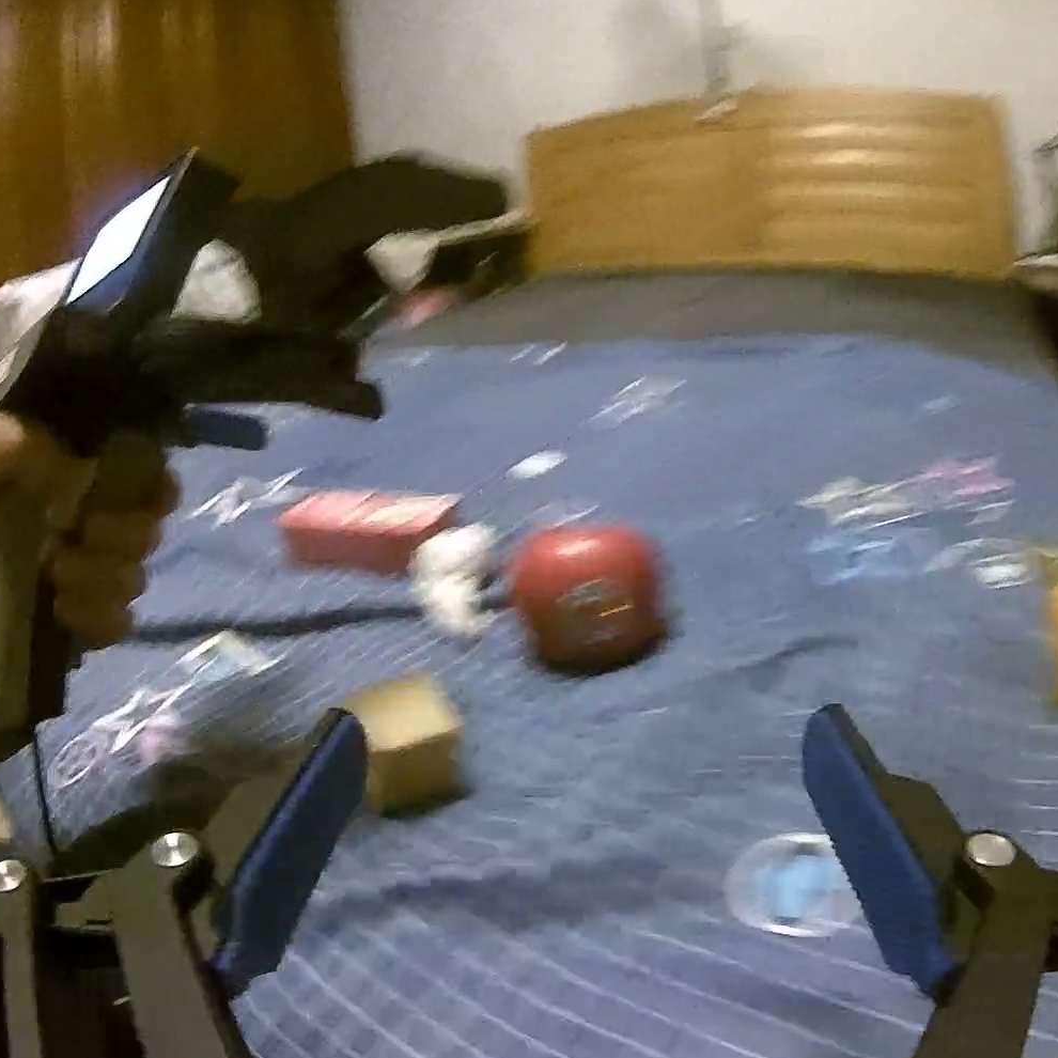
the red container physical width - 7.4 cm
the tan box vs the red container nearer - the tan box
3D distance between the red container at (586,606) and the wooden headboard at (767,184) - 173.1 cm
